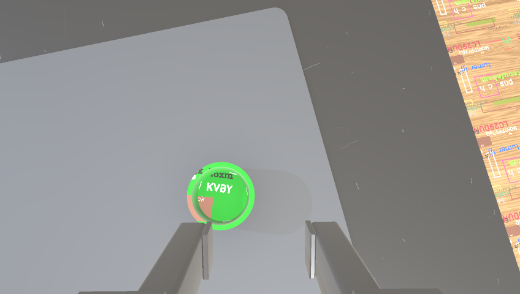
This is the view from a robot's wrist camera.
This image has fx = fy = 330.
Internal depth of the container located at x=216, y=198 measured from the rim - 0.019 m
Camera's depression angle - 80°
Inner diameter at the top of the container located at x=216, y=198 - 0.046 m
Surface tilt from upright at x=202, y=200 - 90°
